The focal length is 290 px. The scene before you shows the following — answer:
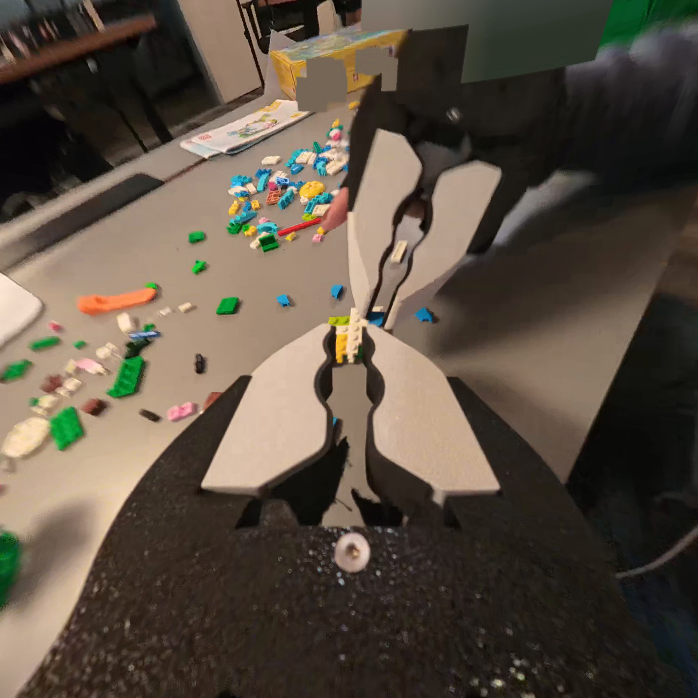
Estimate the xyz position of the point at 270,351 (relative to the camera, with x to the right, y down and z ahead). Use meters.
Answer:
(-0.059, 0.002, 0.219)

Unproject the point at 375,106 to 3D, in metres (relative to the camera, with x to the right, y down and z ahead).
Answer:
(0.013, -0.118, 0.142)

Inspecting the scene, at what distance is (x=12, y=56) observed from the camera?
45.33 inches

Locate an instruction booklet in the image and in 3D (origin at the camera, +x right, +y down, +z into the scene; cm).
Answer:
(241, 130), at (-18.9, -38.6, 51.7)

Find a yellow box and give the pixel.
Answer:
(325, 60)

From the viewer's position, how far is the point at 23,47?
1.10 m

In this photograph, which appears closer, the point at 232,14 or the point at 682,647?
the point at 682,647

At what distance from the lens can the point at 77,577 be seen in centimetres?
15.4

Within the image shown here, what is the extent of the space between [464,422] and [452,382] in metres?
0.02

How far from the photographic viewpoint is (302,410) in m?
0.08

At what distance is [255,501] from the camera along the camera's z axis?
0.203 ft

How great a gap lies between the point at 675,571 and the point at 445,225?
0.26 metres

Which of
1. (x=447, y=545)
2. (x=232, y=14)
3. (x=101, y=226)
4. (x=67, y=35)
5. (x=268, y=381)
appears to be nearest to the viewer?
(x=447, y=545)

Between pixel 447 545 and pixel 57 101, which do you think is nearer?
pixel 447 545

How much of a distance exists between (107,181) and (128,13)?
12.358 ft

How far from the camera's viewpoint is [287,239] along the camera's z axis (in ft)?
0.98

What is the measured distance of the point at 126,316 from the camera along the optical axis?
0.855 ft

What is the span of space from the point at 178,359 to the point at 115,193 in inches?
16.29

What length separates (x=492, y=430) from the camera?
77mm
